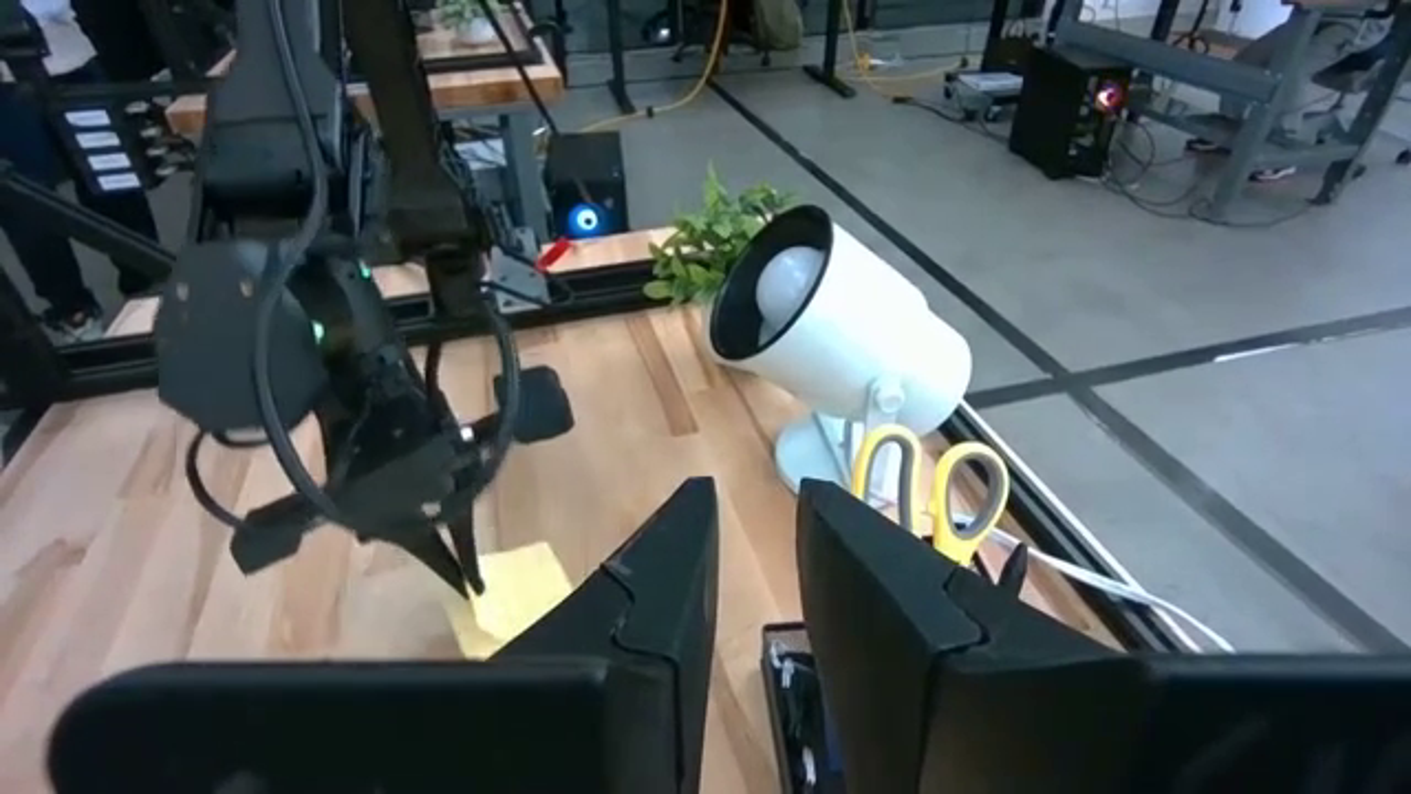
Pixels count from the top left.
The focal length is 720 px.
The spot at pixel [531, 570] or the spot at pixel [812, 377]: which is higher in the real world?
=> The spot at pixel [812, 377]
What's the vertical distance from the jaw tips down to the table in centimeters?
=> 29.8 cm
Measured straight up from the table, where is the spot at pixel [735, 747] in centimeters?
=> 0.0 cm
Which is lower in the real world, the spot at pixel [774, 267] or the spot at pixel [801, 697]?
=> The spot at pixel [801, 697]
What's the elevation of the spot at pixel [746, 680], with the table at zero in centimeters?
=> 0.0 cm
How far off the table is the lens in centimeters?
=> 37.9 cm
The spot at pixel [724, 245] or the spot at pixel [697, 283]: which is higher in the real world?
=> The spot at pixel [724, 245]
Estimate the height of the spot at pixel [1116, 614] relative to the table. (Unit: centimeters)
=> 1.6 cm
